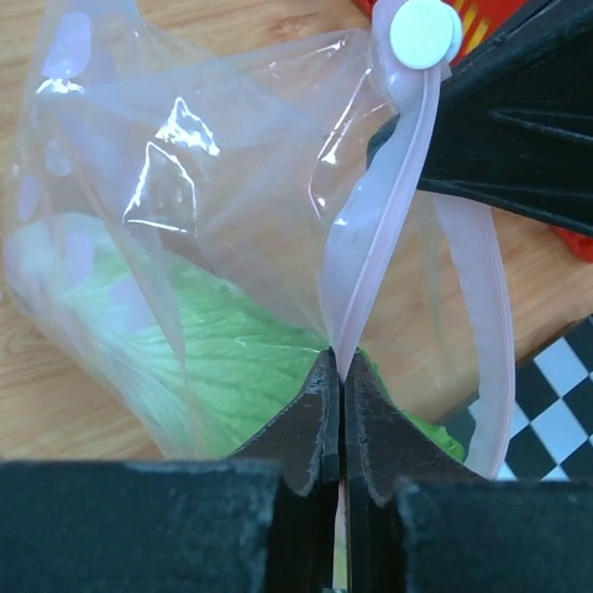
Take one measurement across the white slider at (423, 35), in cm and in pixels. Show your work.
Physical size ≈ 1.7 cm
Edges: (389, 35), (461, 35)
Apparent size = 461 - 389 = 72 px
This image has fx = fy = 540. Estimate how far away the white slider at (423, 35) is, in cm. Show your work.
Depth = focal length · physical size / apparent size = 540 · 1.7 / 72 = 12.8 cm
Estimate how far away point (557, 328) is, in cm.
47.2
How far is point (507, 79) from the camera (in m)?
0.122
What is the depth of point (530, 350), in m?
0.456
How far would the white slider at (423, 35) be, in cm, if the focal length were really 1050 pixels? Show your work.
Depth = focal length · physical size / apparent size = 1050 · 1.7 / 72 = 24.8 cm
